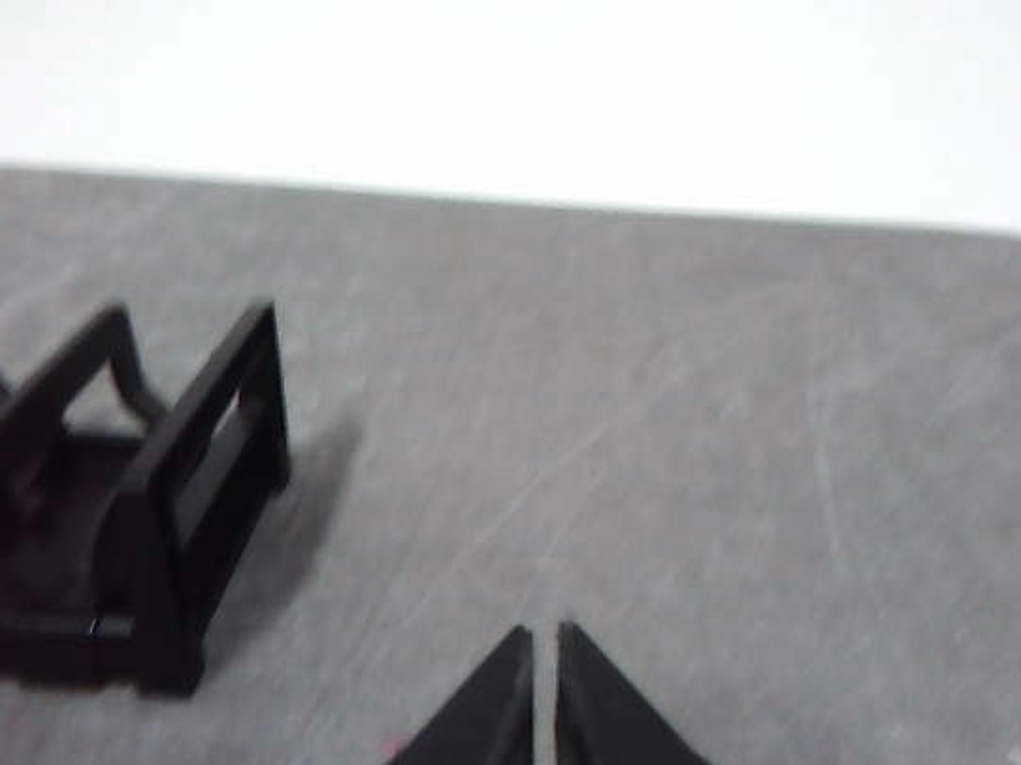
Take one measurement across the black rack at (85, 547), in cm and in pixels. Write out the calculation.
Real size ≈ 13.2 cm
Opposite edges: (98, 684), (110, 307)
Apparent size = √((110 − 98)² + (684 − 307)²) = 377 px
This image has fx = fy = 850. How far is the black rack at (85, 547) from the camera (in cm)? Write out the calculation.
Distance = focal length × real size / apparent size = 850 × 13.2 / 377 = 29.8 cm
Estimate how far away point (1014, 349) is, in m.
0.53
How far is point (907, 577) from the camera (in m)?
0.33
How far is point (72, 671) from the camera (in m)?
0.26
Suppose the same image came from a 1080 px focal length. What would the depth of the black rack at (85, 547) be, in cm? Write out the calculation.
Distance = focal length × real size / apparent size = 1080 × 13.2 / 377 = 37.8 cm
